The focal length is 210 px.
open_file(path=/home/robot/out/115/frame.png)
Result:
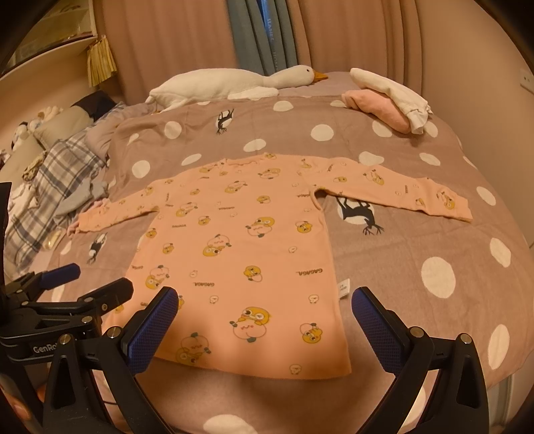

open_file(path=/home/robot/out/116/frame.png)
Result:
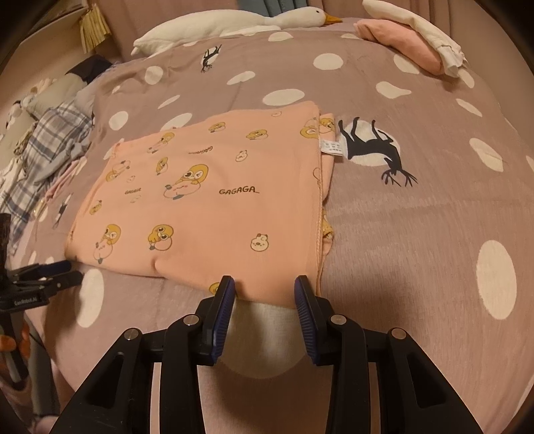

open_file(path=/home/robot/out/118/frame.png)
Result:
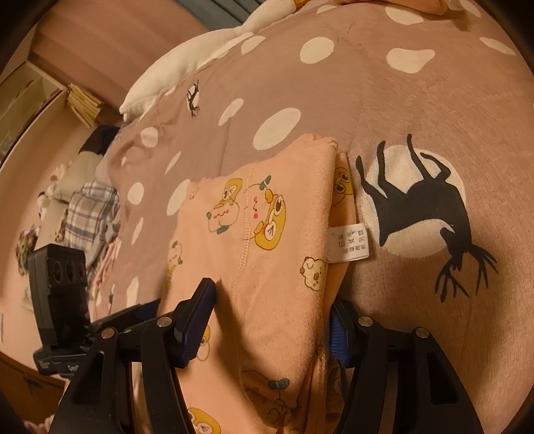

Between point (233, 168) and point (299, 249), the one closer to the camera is point (299, 249).
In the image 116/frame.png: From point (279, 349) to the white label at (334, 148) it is sixteen centimetres.
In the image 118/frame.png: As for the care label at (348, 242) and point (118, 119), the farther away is point (118, 119).
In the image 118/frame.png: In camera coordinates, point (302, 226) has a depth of nine centimetres.
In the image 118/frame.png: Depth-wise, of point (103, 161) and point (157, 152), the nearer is point (157, 152).
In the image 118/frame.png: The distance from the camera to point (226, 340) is ten centimetres.
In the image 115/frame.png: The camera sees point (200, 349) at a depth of twenty-one centimetres.
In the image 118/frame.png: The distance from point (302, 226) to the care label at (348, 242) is three centimetres.
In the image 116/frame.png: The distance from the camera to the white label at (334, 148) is seventeen centimetres.
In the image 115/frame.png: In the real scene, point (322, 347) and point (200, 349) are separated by fifteen centimetres, point to point.
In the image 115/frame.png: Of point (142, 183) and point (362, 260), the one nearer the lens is point (362, 260).
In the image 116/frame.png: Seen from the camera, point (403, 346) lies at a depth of six centimetres.
